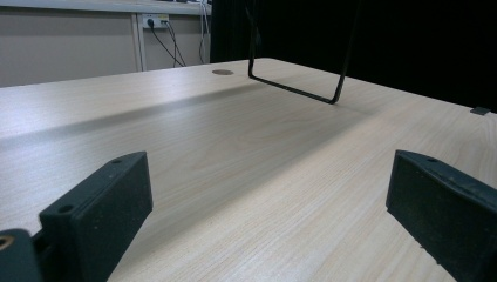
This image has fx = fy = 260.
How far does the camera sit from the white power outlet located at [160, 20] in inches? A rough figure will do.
63 inches
